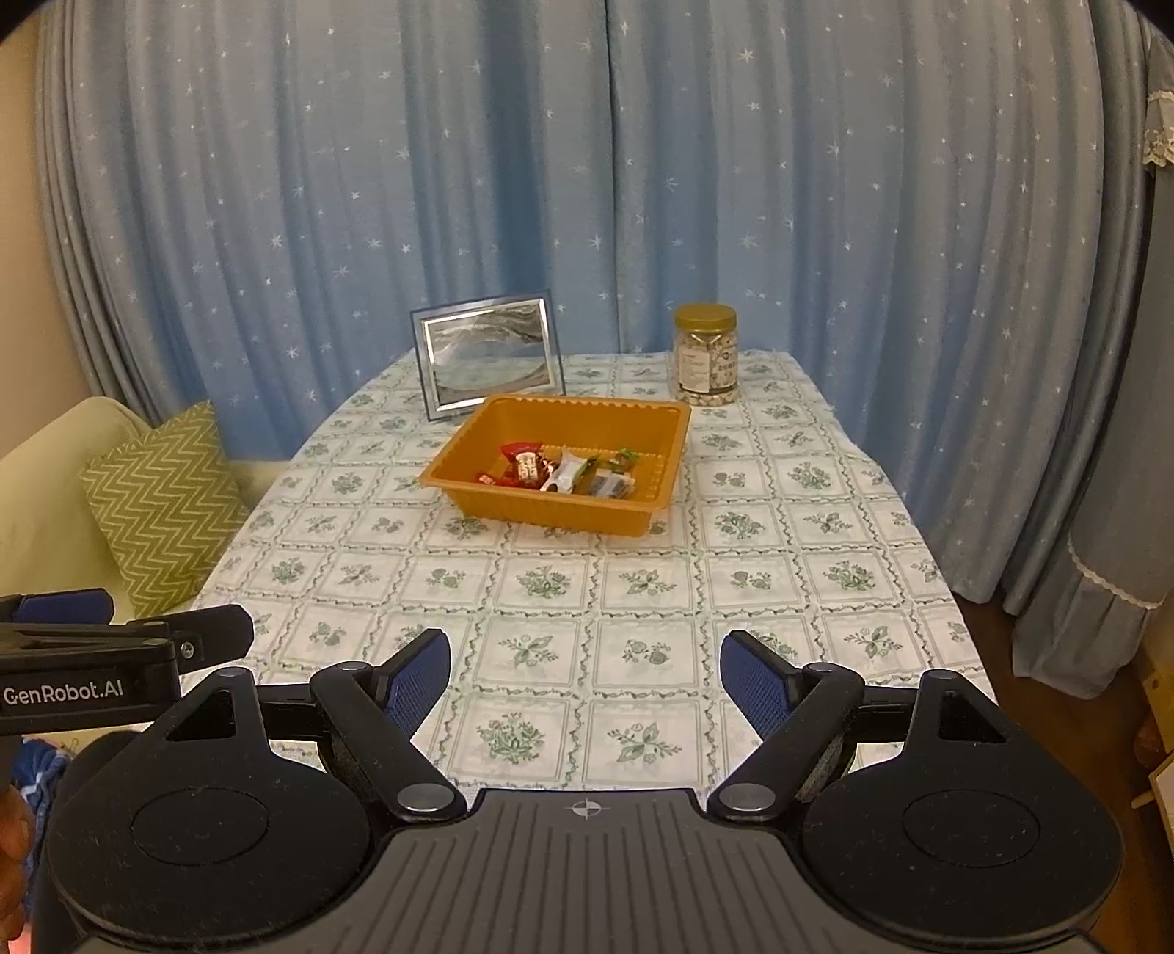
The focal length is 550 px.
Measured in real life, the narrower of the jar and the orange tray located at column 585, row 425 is the jar.
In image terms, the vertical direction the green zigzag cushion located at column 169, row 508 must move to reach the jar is up.
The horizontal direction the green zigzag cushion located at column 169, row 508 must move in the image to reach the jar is right.
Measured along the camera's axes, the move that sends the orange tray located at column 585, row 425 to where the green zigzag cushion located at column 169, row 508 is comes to 89.3 cm to the left, 10.6 cm down and 22.9 cm forward.
